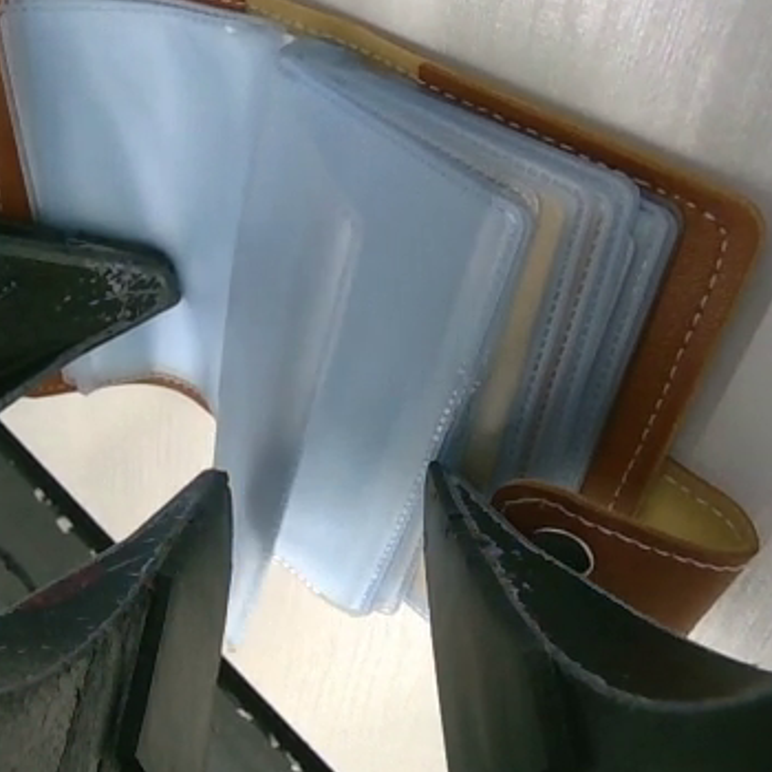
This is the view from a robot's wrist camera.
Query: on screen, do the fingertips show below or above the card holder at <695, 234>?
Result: Below.
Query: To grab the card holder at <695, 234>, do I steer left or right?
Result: Right.
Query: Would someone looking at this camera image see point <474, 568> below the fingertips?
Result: Yes.
